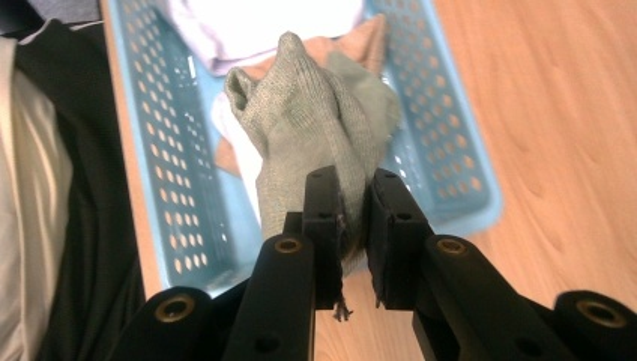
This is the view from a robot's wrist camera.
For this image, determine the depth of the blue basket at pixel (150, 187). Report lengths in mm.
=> 192 millimeters
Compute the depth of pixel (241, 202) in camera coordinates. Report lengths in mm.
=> 273 millimeters
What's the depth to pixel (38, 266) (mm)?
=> 257 millimeters
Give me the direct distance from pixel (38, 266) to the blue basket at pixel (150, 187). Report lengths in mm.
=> 153 millimeters
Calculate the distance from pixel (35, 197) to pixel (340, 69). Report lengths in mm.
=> 262 millimeters
